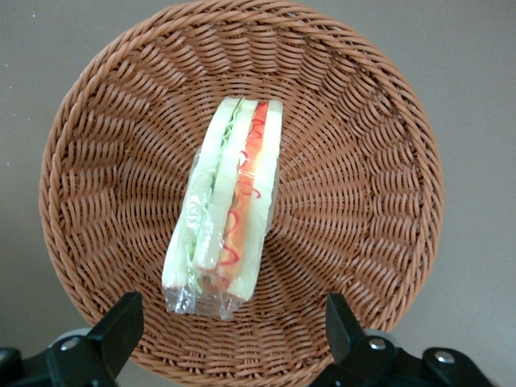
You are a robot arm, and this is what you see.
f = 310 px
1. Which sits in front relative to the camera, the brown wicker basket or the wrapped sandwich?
wrapped sandwich
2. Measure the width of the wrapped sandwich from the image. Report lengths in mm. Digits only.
48
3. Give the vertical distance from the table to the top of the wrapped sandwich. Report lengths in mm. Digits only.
132
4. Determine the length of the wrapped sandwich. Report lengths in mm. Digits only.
136
